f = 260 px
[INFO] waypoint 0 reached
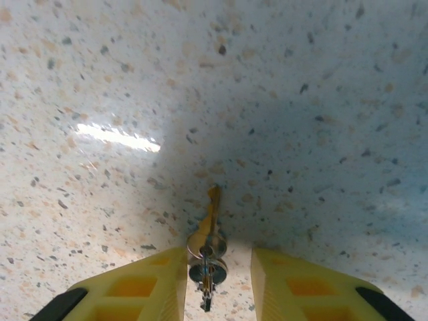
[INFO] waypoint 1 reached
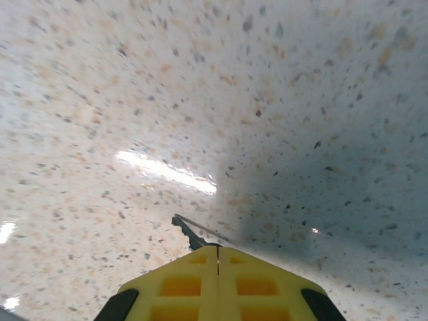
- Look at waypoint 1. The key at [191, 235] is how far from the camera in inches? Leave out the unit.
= 4.4
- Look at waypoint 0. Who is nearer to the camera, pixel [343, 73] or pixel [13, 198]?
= pixel [343, 73]
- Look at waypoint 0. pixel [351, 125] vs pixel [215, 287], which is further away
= pixel [215, 287]
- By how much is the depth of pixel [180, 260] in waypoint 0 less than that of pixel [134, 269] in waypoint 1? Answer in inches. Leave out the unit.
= 1.8
